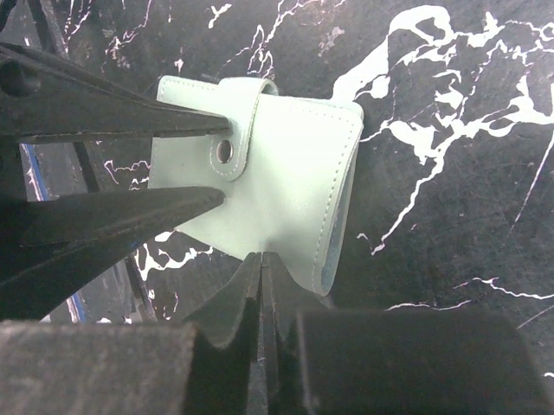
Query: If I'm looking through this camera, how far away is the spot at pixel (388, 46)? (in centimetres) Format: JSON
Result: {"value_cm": 13.9}
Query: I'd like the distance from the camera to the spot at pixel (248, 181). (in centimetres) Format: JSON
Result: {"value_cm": 15.3}
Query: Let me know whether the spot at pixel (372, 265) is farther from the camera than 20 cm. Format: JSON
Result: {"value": false}
